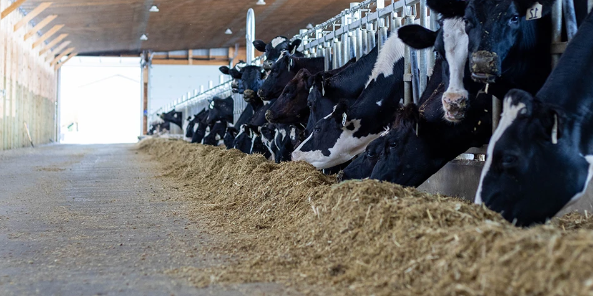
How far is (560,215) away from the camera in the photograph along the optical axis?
181 inches

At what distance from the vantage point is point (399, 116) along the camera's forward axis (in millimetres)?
6081

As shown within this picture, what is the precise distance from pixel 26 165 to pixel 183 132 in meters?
18.9

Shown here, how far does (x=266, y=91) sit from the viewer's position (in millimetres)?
11432

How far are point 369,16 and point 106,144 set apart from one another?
30366 mm

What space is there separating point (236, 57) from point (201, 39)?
6.01 metres

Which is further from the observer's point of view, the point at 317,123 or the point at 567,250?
the point at 317,123

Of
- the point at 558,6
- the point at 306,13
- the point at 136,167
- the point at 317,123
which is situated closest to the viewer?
the point at 558,6

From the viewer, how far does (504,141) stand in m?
3.95

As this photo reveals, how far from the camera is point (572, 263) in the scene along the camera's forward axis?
2.45 metres

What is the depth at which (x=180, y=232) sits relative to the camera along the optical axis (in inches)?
202

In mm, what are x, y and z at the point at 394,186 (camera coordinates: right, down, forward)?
(533, 208, 4485)

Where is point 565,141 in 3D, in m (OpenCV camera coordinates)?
(1.29, -0.03, 3.95)

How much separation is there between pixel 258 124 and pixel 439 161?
6399 mm

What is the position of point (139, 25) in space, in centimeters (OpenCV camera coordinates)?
(-661, -518, 3461)

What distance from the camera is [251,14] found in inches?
678

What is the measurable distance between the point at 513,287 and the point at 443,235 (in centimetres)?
68

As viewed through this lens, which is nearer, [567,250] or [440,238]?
[567,250]

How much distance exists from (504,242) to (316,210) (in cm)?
189

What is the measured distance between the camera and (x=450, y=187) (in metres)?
6.38

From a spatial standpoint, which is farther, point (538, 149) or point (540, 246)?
point (538, 149)

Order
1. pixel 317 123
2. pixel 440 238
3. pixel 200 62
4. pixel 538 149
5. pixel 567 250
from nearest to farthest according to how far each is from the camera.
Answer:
pixel 567 250 → pixel 440 238 → pixel 538 149 → pixel 317 123 → pixel 200 62

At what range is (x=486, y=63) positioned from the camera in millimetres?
4830
